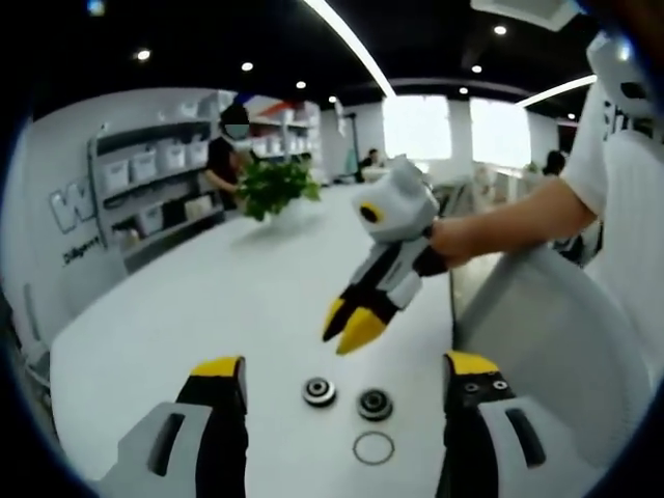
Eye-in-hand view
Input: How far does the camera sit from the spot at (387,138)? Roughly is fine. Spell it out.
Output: four hundred fifty-one centimetres
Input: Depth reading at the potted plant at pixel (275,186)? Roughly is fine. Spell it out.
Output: seventy-six centimetres
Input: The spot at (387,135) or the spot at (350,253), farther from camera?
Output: the spot at (387,135)
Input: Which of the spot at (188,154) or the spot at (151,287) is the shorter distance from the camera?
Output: the spot at (151,287)
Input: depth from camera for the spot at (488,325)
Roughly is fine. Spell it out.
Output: twenty-six centimetres
